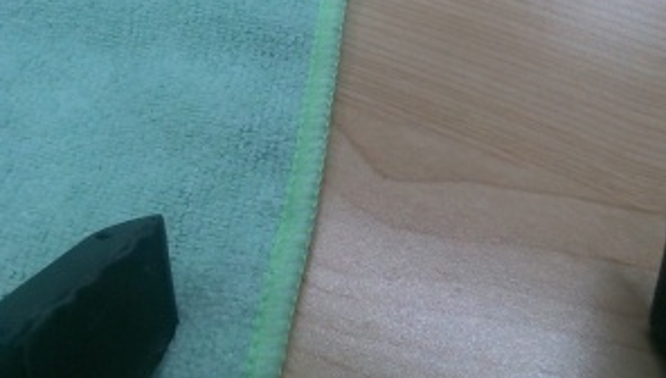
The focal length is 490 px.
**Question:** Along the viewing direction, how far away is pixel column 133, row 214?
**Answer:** In camera coordinates, pixel column 133, row 214 has a depth of 9.7 cm.

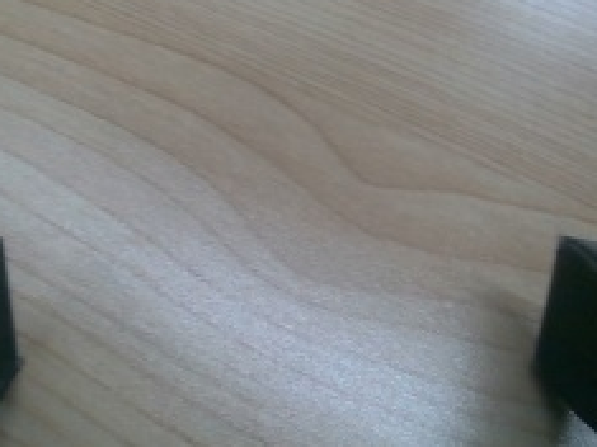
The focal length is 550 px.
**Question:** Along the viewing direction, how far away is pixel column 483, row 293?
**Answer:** In camera coordinates, pixel column 483, row 293 has a depth of 10.9 cm.

